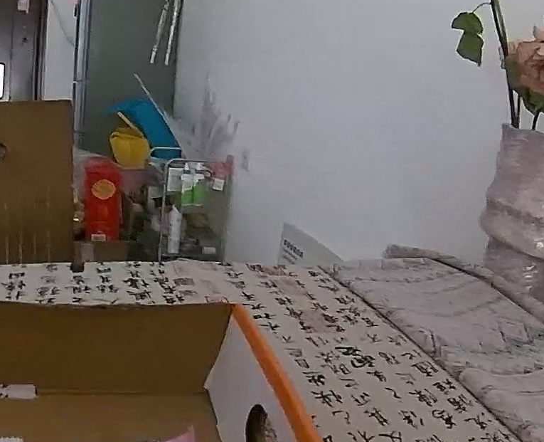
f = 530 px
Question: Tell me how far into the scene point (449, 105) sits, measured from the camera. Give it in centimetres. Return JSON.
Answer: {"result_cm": 98.8}

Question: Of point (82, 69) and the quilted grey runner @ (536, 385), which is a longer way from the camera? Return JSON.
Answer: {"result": "point (82, 69)"}

